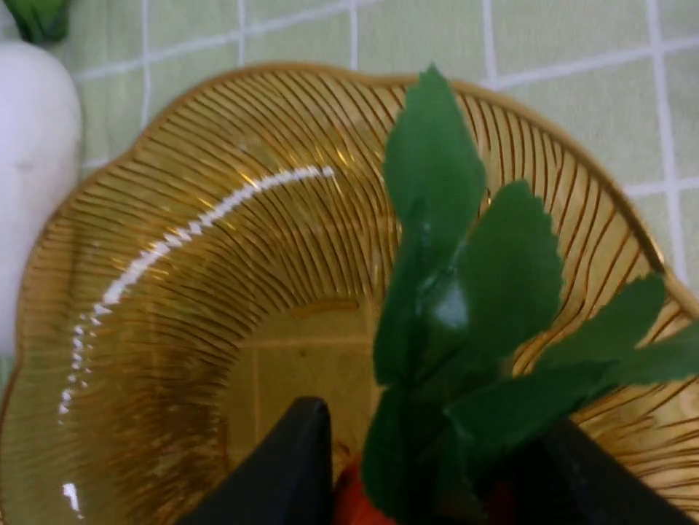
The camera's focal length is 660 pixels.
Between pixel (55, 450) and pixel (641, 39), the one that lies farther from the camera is pixel (55, 450).
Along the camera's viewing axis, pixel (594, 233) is 15.3 cm out.
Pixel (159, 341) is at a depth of 25.2 cm.
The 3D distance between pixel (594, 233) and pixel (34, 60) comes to 21.7 cm.
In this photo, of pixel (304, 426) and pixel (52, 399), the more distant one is pixel (52, 399).
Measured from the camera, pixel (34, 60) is 26.0 cm away.
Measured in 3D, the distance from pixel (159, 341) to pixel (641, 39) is 19.1 cm.
